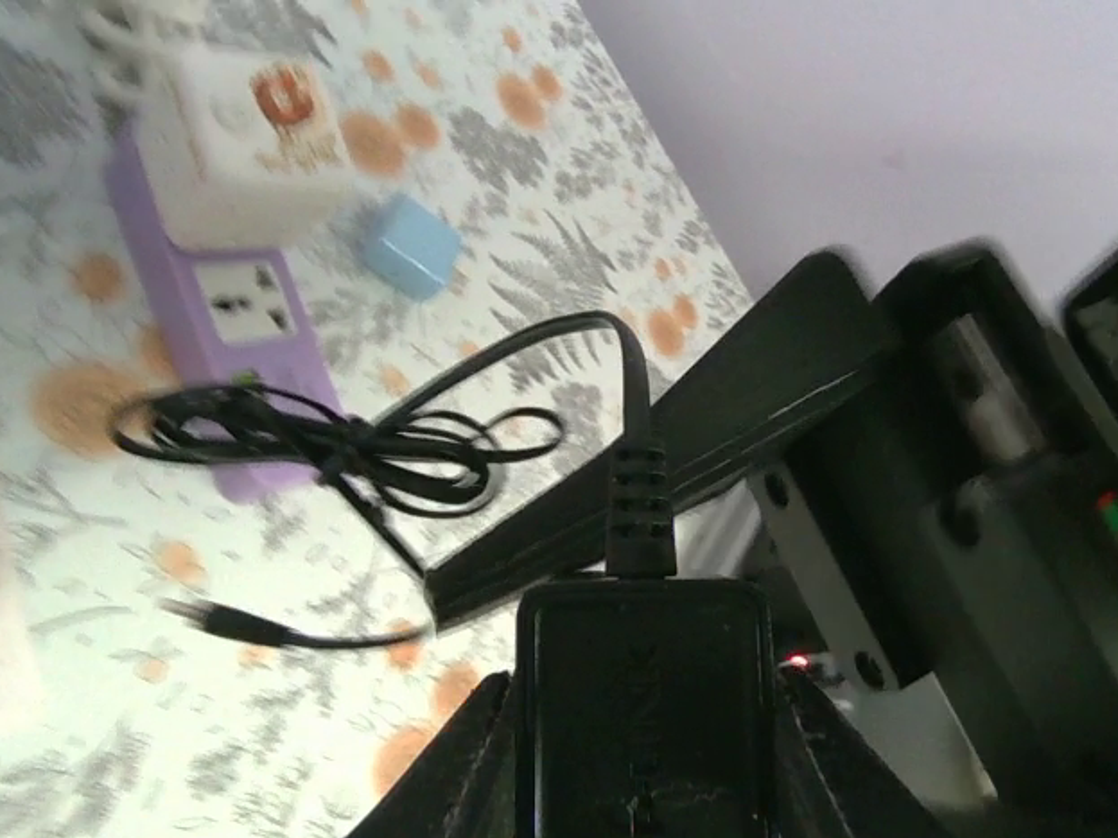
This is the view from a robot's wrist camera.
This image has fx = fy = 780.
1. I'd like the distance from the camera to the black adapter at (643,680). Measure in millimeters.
Close to 79 mm.
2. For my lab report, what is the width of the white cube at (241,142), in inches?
It's about 3.0 in across.
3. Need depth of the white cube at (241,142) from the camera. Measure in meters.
Around 0.275 m.
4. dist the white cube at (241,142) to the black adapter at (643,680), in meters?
About 0.272 m, straight-line.
